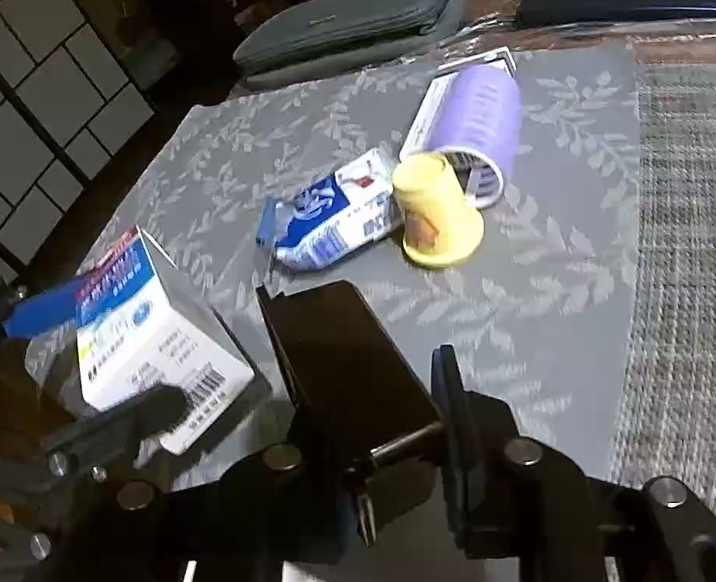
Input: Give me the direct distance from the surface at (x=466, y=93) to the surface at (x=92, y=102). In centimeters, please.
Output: 315.8 centimeters
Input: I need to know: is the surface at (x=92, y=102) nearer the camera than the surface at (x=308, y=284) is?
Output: No
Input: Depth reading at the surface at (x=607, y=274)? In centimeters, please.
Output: 16.8 centimeters
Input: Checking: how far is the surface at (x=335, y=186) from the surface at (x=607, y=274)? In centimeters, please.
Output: 12.7 centimeters
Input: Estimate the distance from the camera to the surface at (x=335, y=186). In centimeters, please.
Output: 22.0 centimeters
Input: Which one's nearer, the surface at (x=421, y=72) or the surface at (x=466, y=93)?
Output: The surface at (x=466, y=93)
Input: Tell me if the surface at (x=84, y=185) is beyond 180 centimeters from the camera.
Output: Yes
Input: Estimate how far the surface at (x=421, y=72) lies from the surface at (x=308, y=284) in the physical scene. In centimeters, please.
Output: 18.6 centimeters
